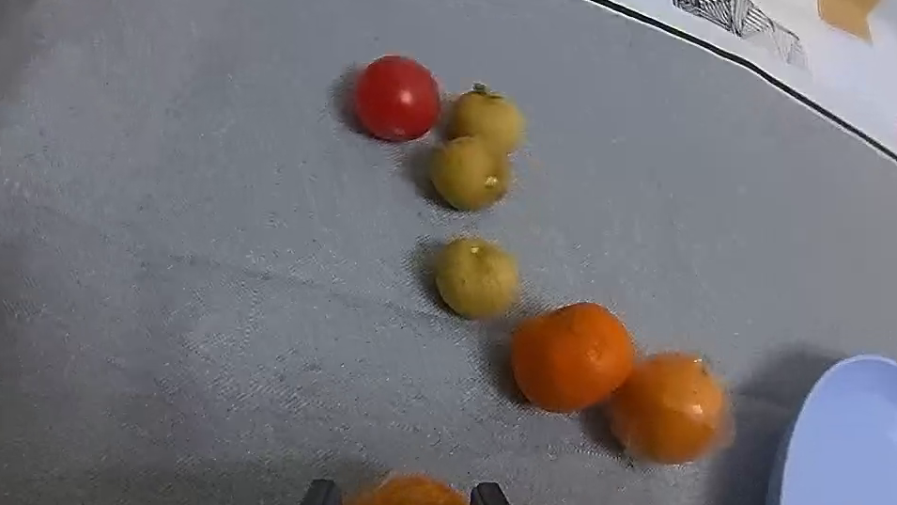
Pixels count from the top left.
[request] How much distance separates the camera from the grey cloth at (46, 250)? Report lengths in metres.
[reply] About 0.187m.
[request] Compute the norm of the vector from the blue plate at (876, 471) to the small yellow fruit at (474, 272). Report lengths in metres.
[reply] About 0.230m.
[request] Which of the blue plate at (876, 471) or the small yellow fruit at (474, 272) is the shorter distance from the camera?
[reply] The small yellow fruit.
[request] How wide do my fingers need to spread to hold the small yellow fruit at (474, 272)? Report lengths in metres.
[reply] About 0.027m.
